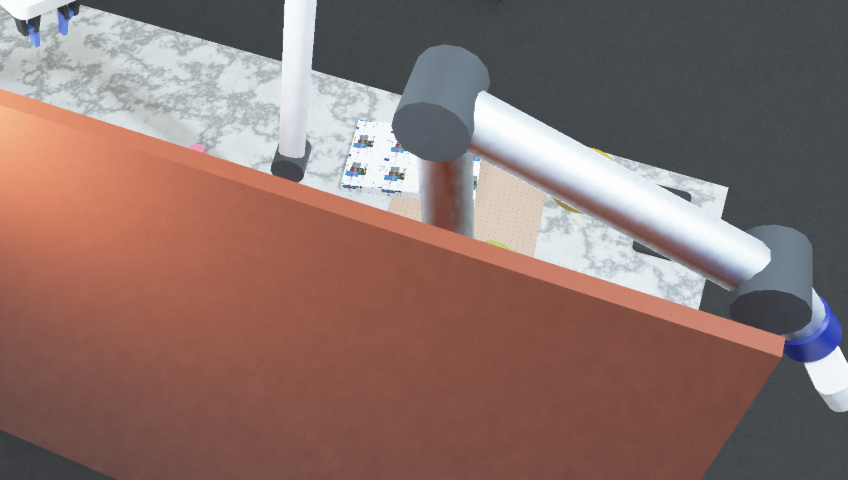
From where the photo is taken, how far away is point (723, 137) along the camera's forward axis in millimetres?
2527

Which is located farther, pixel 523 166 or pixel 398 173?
pixel 398 173

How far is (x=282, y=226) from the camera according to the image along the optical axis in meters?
0.824

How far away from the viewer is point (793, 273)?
0.803m

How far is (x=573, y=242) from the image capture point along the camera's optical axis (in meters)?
1.421

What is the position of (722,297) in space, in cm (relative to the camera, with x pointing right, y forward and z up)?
(76.3, 217.6, -14.7)

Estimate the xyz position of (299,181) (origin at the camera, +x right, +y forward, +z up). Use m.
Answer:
(-0.191, 1.306, 0.090)

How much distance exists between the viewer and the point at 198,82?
65.30 inches

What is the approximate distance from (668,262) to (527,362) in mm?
638

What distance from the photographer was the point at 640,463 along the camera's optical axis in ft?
2.966

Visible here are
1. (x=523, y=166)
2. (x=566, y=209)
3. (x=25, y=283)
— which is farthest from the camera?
(x=566, y=209)

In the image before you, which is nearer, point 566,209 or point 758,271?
point 758,271

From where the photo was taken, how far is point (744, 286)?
2.665ft

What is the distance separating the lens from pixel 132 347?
4.023 feet

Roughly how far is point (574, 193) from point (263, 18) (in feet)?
7.505

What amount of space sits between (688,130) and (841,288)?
63.9 cm

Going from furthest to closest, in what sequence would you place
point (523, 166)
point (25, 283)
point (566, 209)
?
1. point (566, 209)
2. point (25, 283)
3. point (523, 166)

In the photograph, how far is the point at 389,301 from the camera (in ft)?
2.797

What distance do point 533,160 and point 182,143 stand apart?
0.952m

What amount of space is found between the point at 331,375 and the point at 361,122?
2.142 ft

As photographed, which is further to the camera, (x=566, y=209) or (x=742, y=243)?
(x=566, y=209)

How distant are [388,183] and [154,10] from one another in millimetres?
1783

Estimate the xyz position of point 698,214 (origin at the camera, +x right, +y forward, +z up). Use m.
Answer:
(0.261, 0.808, 0.024)
